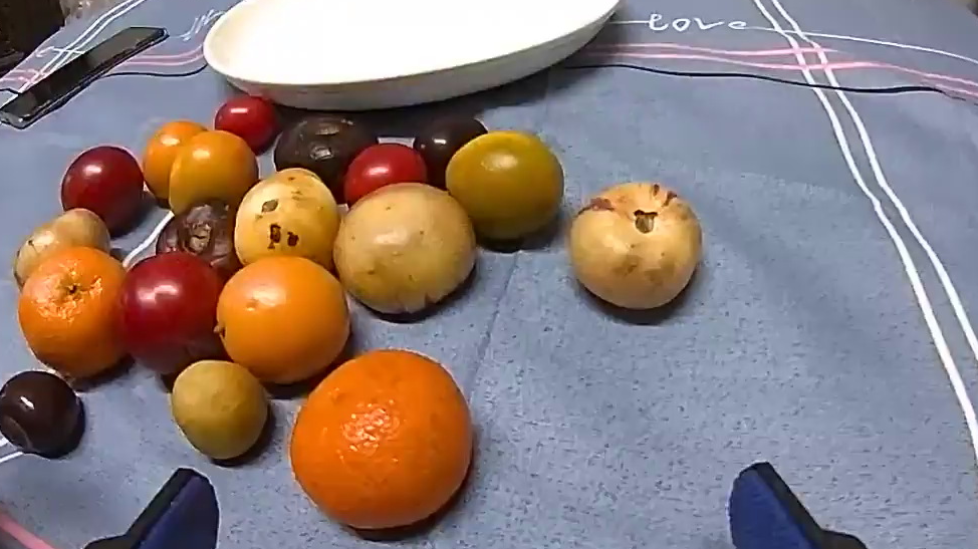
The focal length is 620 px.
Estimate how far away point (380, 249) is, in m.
0.182
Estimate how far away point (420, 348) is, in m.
0.184
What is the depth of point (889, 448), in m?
0.137
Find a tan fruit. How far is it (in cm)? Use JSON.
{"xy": [636, 244], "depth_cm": 17.4}
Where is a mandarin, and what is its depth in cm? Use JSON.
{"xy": [382, 440], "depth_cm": 12.8}
